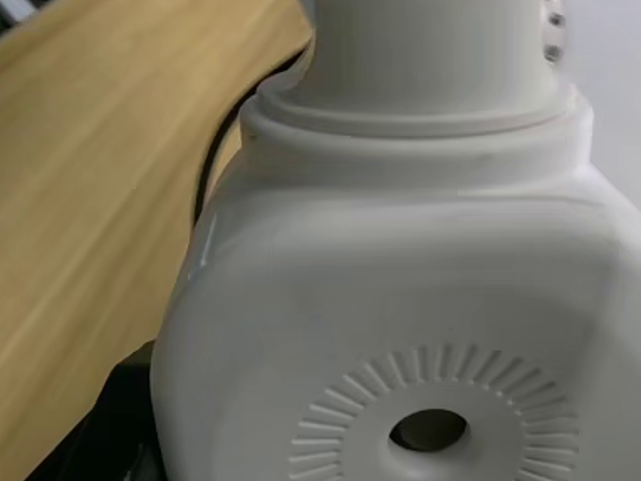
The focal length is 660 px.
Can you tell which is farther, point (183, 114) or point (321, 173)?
point (183, 114)

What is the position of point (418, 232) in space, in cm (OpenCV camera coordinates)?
(0.9, -0.1, 5.9)

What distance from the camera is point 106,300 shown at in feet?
1.09

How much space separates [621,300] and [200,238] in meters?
0.04

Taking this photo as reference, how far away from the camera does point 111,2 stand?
0.39 metres

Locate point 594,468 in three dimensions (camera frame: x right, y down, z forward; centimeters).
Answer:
(2.9, 2.4, 6.6)

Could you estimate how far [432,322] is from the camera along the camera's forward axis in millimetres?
61

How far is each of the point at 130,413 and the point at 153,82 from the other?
36.3 centimetres

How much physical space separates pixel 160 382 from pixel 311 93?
0.107ft

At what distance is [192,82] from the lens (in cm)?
44.3

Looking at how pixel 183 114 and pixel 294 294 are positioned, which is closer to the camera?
pixel 294 294

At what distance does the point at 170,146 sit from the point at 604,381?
372 mm

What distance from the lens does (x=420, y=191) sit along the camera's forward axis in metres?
0.06

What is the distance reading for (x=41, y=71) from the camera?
12.96 inches

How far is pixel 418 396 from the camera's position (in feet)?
0.21

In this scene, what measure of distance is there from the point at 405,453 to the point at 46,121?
0.30 metres

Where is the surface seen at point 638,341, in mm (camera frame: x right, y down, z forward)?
(30, 10, 60)

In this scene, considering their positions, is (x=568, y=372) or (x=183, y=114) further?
(x=183, y=114)

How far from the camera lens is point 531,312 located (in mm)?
60

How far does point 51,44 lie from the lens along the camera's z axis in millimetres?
340
